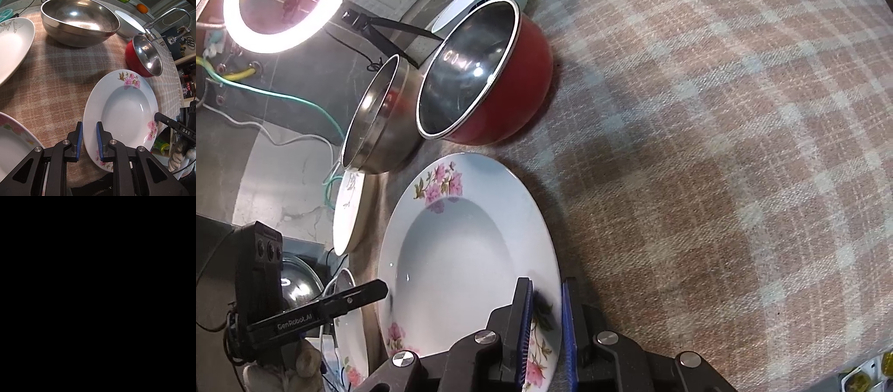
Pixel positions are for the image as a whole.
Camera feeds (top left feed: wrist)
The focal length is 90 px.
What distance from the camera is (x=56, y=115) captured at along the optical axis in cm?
13.0

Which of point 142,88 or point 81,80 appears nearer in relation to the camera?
point 81,80

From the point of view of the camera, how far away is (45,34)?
0.135 m

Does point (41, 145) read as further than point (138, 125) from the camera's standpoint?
No

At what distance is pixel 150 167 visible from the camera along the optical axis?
0.164 feet

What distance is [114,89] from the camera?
0.496 ft

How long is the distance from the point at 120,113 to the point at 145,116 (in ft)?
0.260

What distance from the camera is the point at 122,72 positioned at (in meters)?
0.163

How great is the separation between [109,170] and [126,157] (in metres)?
0.102

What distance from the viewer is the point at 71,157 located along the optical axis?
0.204ft

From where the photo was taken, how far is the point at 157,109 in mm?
205

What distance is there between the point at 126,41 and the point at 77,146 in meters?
0.291

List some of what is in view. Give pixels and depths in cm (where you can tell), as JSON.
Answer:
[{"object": "small white bowl", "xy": [129, 25], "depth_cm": 17.2}, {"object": "white leaf-patterned plate", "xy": [1, 52]}, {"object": "large steel bowl", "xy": [79, 22], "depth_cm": 14.7}, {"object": "tap", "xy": [163, 16]}]

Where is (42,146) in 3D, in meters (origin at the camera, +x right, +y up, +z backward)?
(-0.066, -0.058, -0.085)

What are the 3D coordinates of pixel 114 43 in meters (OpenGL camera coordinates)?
(0.045, 0.139, -0.208)

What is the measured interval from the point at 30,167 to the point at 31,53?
169 mm

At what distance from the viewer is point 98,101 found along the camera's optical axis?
134 millimetres

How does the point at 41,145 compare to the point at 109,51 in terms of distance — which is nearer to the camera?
the point at 41,145
